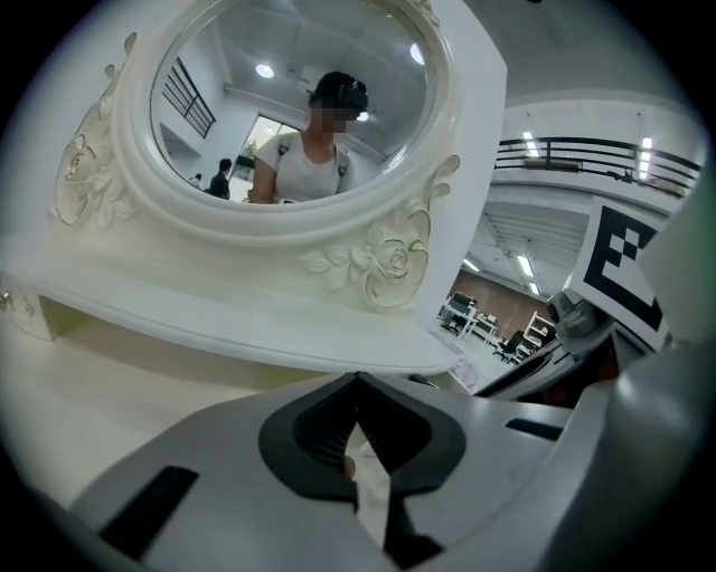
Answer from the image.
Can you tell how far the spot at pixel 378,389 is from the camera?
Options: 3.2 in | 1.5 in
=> 3.2 in
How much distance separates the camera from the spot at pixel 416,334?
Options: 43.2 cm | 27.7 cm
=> 27.7 cm
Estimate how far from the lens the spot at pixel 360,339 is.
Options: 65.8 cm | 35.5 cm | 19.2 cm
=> 19.2 cm
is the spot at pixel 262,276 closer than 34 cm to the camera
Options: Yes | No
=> Yes
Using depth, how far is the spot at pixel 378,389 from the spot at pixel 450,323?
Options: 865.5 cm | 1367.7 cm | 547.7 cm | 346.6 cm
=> 547.7 cm
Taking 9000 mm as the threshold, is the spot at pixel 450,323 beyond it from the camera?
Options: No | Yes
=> No
